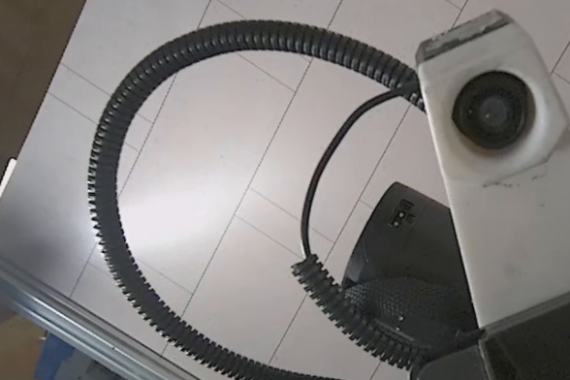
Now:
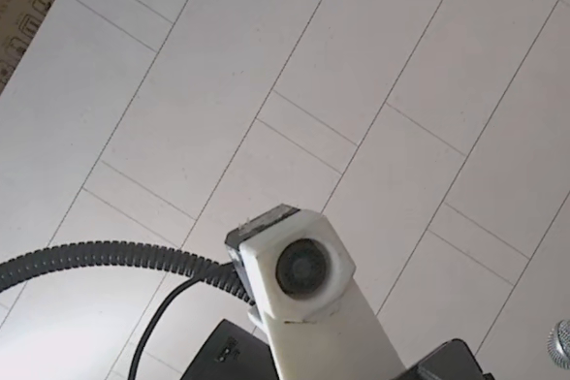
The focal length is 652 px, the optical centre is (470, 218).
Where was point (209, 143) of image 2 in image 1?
out of view
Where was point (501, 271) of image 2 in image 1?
out of view
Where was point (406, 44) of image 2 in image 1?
out of view
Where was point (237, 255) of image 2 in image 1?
moved
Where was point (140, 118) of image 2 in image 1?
out of view
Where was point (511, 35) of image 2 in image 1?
out of view
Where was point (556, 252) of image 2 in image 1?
out of view
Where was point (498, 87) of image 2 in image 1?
out of view
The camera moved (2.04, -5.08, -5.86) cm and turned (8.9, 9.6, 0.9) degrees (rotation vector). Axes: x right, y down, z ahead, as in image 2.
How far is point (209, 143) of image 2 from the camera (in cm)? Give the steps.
In image 1: out of view, so can't triangulate
Depth ≈ 77.3 cm
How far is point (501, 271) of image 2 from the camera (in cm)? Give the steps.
In image 1: out of view, so can't triangulate
Depth ≈ 81.7 cm
